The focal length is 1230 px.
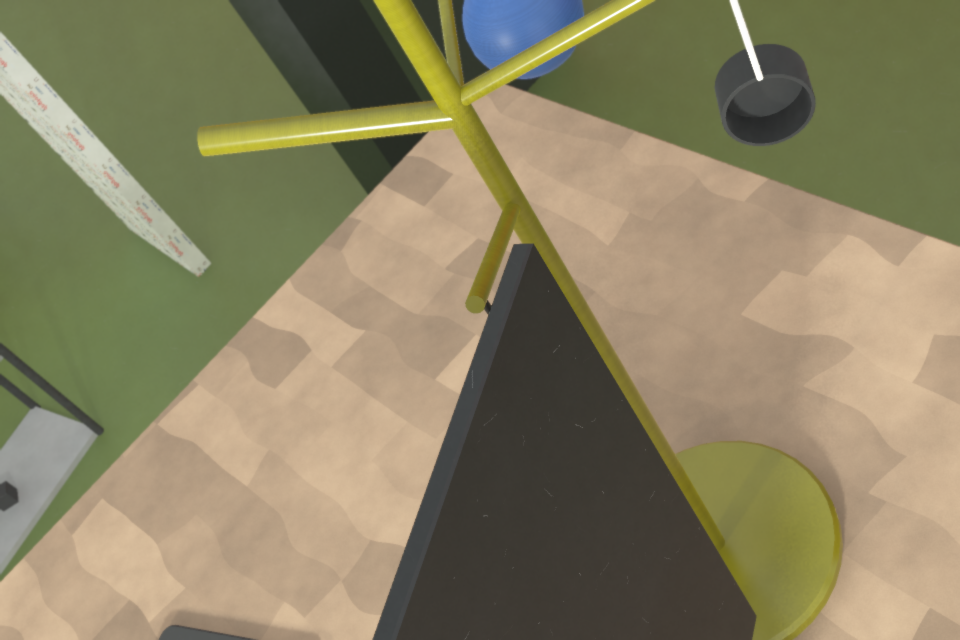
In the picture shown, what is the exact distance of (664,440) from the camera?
701 millimetres

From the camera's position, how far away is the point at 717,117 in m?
2.22

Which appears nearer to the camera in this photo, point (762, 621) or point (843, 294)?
point (762, 621)

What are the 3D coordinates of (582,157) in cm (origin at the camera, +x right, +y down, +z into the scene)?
(9.1, -14.4, 108.9)

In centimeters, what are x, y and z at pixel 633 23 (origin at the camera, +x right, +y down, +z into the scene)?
(31.0, -59.9, 247.8)

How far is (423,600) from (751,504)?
1.548 feet

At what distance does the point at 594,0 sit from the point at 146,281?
1128 mm

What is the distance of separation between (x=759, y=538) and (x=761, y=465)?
0.05 meters

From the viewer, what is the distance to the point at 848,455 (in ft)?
2.65

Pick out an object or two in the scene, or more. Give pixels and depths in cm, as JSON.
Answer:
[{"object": "cap", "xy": [765, 98], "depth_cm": 53.1}]

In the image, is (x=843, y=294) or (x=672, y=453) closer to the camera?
(x=672, y=453)

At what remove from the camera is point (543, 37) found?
64.9 centimetres

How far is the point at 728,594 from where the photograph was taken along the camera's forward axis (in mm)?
619

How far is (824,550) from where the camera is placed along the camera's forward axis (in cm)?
76.1

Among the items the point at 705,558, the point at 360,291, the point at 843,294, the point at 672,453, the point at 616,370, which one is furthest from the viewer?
the point at 360,291

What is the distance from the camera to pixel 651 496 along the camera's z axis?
20.86 inches

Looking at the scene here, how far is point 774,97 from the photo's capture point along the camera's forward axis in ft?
1.74

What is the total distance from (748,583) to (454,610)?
0.43 metres
